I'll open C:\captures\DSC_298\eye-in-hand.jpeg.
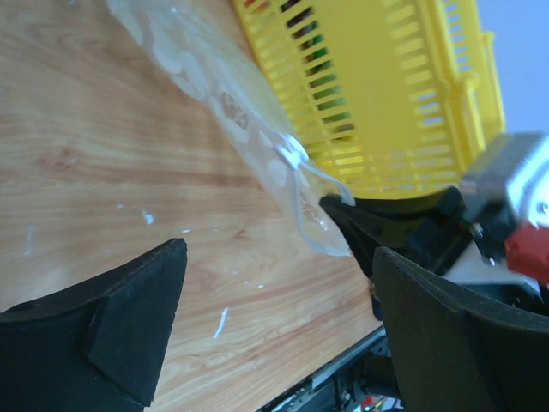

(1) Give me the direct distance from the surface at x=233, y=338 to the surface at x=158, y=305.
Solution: 27.6 cm
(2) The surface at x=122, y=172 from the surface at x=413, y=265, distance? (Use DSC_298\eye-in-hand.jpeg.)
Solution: 26.4 cm
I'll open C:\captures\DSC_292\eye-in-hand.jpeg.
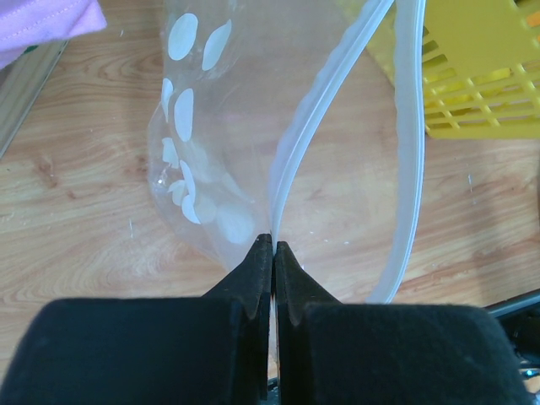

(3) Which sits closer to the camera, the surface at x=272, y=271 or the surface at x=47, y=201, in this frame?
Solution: the surface at x=272, y=271
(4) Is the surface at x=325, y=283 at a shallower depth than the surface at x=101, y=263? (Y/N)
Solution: N
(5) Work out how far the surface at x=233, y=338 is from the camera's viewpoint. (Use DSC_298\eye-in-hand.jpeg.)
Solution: 37.1 cm
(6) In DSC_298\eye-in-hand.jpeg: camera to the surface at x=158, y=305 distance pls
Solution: 11.8 cm
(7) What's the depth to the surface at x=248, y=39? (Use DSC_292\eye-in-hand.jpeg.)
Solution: 36.3 cm
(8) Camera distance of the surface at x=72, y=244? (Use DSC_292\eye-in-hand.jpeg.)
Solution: 33.5 cm
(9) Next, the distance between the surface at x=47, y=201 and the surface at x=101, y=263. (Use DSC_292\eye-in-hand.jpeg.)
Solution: 8.2 cm
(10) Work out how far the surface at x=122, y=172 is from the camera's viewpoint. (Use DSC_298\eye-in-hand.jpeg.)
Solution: 29.6 cm
